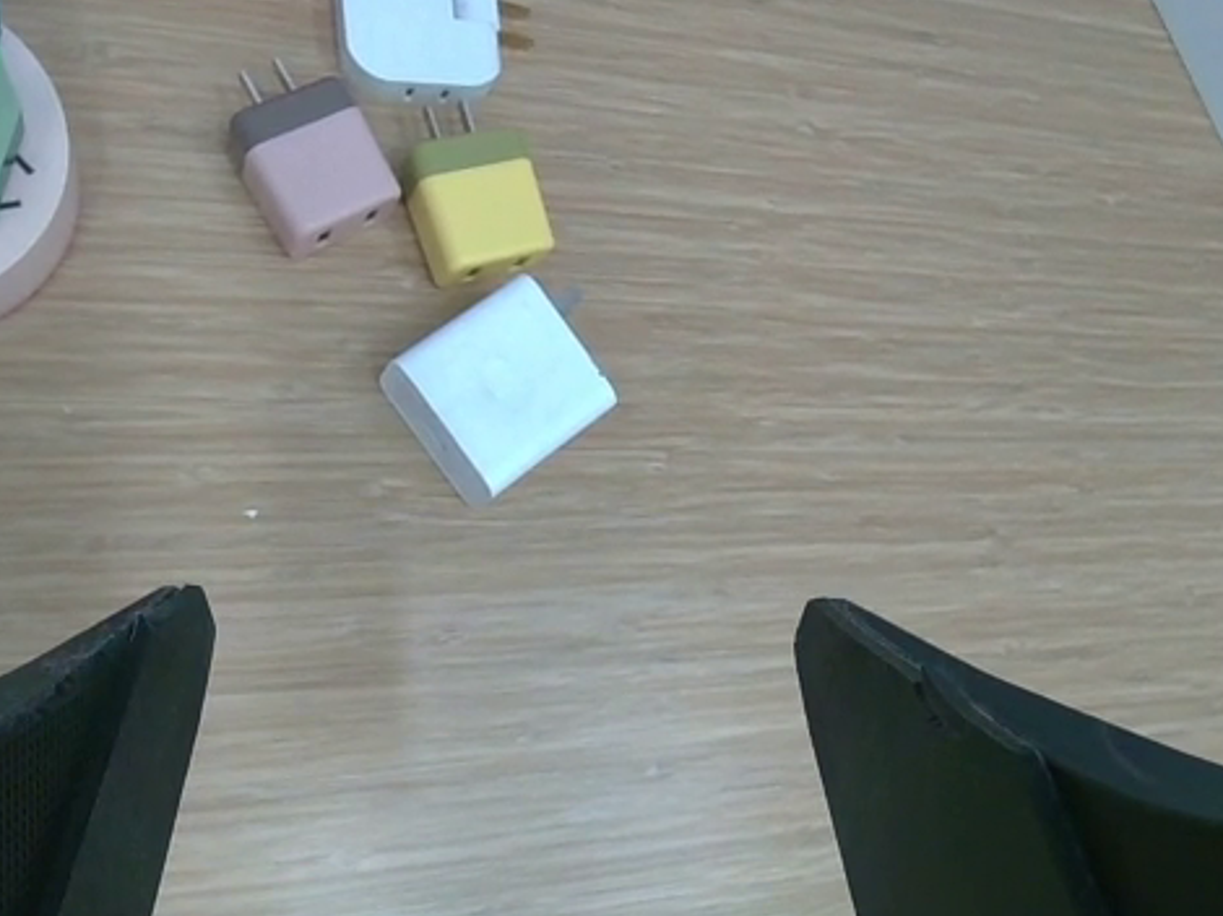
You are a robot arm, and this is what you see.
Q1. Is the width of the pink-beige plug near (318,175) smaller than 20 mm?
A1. No.

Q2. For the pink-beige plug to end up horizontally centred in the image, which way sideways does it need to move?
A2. Right.

